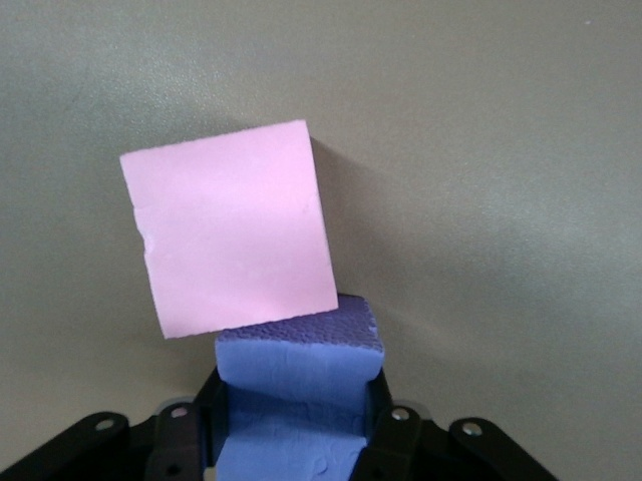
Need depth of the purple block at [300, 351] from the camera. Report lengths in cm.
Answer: 13.2 centimeters
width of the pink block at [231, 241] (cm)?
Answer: 5.8 centimeters
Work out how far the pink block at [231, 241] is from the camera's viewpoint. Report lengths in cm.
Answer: 12.4 centimeters
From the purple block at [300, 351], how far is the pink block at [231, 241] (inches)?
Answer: 1.7 inches
